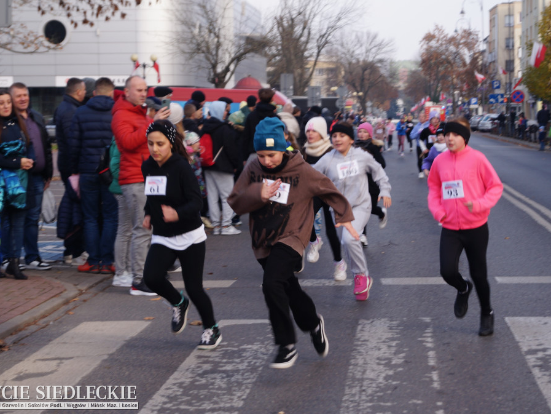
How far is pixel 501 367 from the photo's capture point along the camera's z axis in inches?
204

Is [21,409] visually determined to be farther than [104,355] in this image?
No

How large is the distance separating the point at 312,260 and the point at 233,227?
3157 mm

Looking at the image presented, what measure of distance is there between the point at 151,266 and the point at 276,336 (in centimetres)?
114

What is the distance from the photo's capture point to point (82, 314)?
289 inches

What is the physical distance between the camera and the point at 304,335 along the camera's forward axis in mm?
6271

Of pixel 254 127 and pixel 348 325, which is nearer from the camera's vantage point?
pixel 348 325

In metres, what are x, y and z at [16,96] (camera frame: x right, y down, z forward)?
(-2.92, -1.25, 8.81)

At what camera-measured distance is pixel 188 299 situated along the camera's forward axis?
610 cm

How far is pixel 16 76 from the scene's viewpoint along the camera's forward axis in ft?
155

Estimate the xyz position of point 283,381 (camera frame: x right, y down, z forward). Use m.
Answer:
(0.05, 1.14, 5.09)

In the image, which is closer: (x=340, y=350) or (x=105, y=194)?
(x=340, y=350)

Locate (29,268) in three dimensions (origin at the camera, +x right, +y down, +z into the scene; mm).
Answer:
(-2976, 744, 9435)

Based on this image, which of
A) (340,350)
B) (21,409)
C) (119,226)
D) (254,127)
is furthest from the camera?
(254,127)

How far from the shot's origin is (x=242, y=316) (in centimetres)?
697

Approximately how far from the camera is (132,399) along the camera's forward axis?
4.84 meters

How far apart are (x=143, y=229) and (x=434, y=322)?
3144 mm

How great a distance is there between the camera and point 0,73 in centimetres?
4565

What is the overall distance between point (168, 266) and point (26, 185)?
3.54 m

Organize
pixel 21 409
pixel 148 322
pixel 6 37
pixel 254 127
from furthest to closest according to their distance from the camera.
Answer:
pixel 6 37 > pixel 254 127 > pixel 148 322 > pixel 21 409

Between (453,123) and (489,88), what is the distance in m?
75.2

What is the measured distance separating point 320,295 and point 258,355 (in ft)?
6.88

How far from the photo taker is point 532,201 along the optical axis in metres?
15.1
